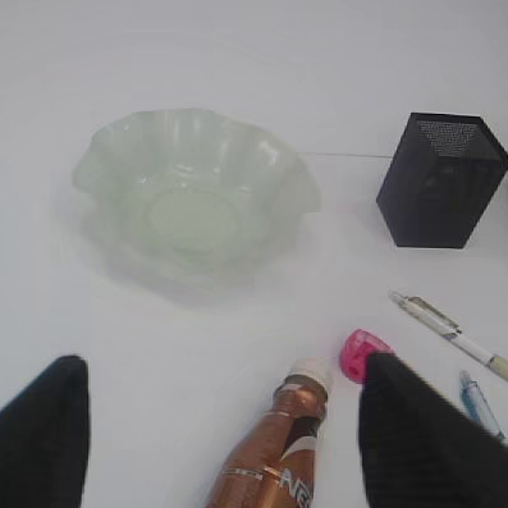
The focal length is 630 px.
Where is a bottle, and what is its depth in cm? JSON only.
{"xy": [265, 480], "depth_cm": 36.0}
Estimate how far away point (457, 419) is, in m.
0.093
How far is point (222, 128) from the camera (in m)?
0.633
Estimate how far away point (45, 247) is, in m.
0.543
